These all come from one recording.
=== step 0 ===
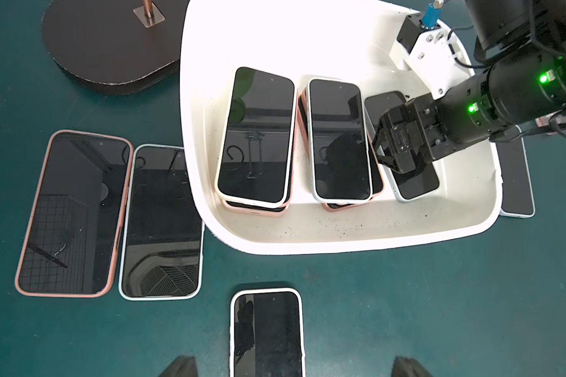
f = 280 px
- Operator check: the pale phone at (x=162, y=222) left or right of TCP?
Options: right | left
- left
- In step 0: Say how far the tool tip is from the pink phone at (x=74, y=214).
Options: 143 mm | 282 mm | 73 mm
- 282 mm
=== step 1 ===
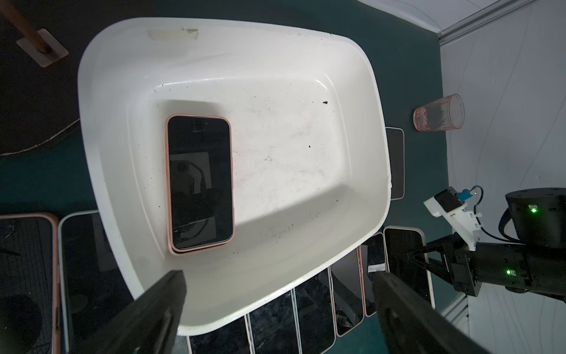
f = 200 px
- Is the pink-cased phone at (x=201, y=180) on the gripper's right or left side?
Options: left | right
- left
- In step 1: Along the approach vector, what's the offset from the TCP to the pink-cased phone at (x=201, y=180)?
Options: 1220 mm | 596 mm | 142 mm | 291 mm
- 142 mm
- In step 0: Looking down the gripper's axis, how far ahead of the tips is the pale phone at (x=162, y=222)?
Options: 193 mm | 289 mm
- 193 mm
